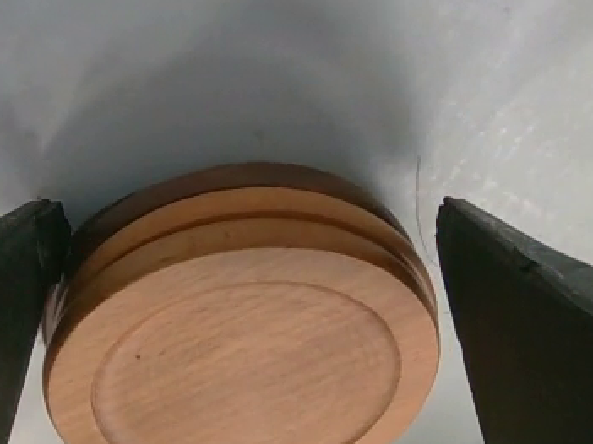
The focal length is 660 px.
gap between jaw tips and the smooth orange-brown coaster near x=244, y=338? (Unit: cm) 2.7 centimetres
